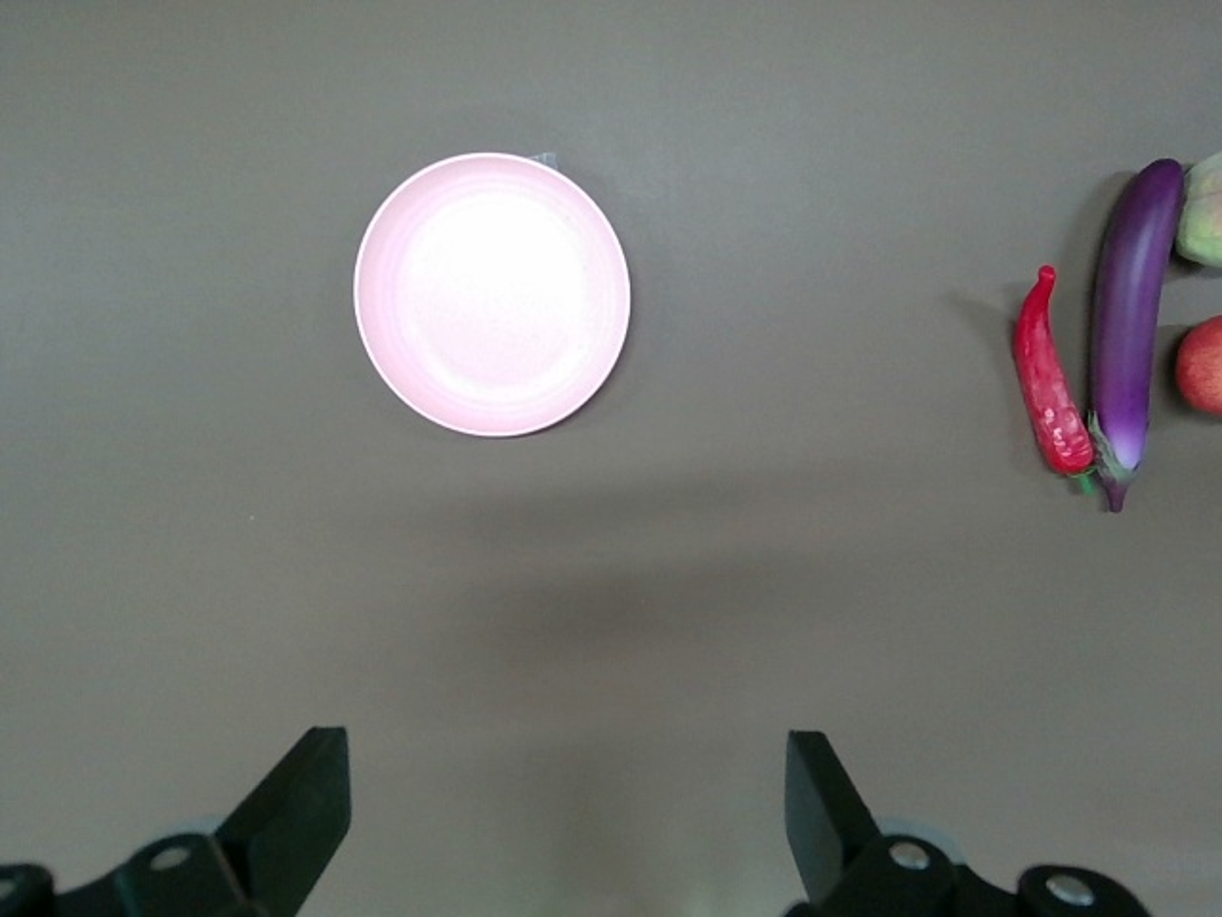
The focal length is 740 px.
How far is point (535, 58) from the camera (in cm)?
51.6
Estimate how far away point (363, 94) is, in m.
0.52
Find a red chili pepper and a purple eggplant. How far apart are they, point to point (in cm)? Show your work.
Red chili pepper: pixel (1049, 375), depth: about 53.5 cm
Purple eggplant: pixel (1127, 325), depth: about 51.5 cm
Offset in the image plane: about 5.4 cm
Depth offset = 53.5 - 51.5 = 2.0 cm
Distance = sqrt(offset in the image plane^2 + depth offset^2) = sqrt(5.4^2 + 2.0^2) = 5.8 cm
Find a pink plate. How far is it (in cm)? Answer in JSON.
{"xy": [493, 293], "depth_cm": 54.2}
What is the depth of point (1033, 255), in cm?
53.8
